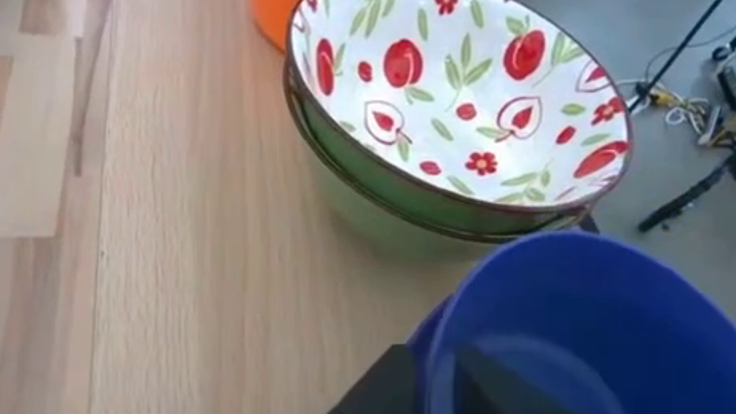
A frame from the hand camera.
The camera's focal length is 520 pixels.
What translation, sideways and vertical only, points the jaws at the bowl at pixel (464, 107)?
Right by 0.022 m, then up by 0.047 m.
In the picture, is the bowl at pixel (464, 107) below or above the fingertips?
Above.
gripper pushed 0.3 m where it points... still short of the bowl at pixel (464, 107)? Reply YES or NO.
NO.
